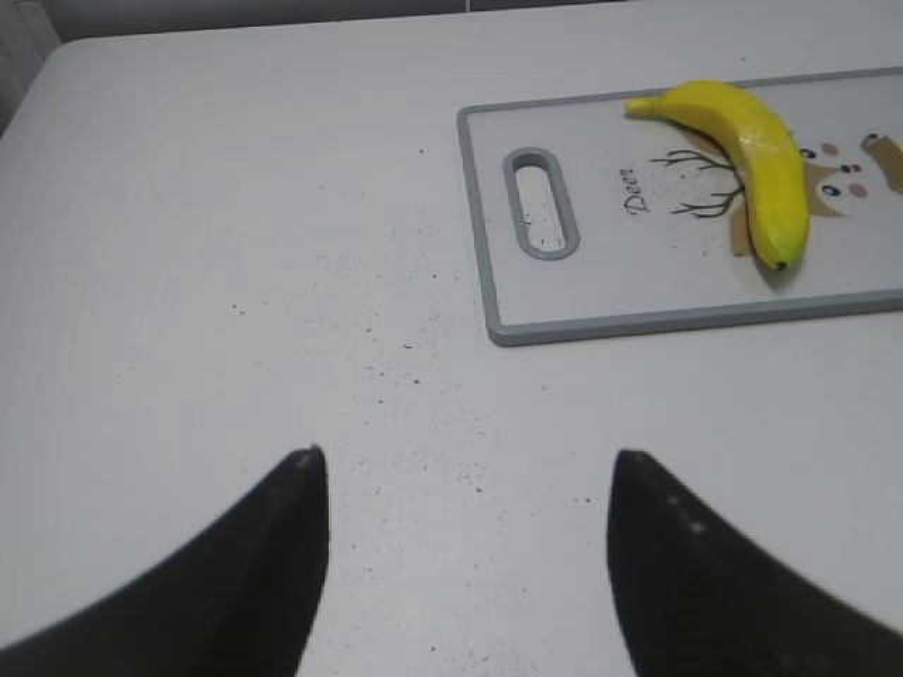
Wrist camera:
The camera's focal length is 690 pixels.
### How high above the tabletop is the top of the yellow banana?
4.1 centimetres

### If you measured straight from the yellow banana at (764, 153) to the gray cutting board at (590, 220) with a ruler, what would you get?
11.5 centimetres

